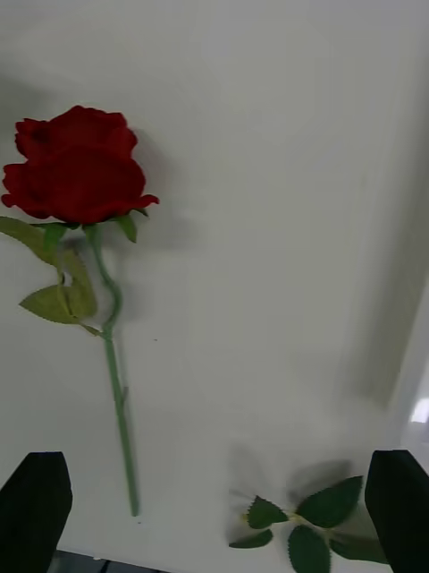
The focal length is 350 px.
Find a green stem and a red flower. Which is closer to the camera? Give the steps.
Green stem: at (93, 234), depth: about 24.5 cm
Red flower: at (85, 166), depth: about 19.1 cm
Comparison: 19.1 < 24.5
Answer: red flower
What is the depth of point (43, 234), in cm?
23.5
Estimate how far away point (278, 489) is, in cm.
27.3
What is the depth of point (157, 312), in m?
0.259
